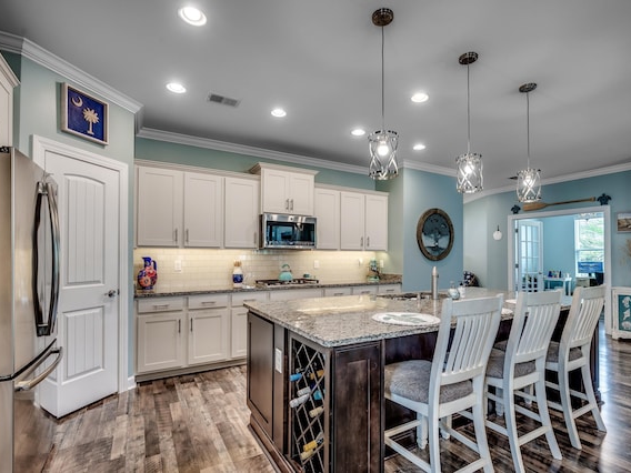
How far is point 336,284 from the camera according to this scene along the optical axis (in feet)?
15.3

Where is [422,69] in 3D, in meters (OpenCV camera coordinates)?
(0.83, -1.29, 2.64)

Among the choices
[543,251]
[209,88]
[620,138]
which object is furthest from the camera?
[543,251]

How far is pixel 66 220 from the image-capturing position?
107 inches

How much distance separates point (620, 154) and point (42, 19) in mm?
6563

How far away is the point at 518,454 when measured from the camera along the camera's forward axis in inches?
76.6

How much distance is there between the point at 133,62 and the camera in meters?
2.65

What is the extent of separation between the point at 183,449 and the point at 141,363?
1417mm

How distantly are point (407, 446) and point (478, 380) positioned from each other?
797mm

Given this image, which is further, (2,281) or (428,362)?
(428,362)

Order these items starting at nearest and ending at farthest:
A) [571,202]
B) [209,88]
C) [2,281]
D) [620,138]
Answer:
[2,281] < [209,88] < [620,138] < [571,202]

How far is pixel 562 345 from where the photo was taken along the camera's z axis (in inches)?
89.6

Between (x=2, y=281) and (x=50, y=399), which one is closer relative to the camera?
(x=2, y=281)

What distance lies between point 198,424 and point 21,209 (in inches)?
74.4

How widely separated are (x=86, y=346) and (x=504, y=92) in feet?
13.7

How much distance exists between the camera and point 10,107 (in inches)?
85.0

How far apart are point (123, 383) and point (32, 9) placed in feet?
9.59

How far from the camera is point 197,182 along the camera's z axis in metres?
3.99

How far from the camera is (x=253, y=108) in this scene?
344 centimetres

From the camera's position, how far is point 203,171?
4.05m

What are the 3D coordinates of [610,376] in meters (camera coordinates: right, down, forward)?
(3.08, 1.46, 3.51)

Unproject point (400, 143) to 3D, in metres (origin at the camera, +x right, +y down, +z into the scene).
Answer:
(1.11, -1.21, 4.46)

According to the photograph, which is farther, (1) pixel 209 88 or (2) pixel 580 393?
(1) pixel 209 88
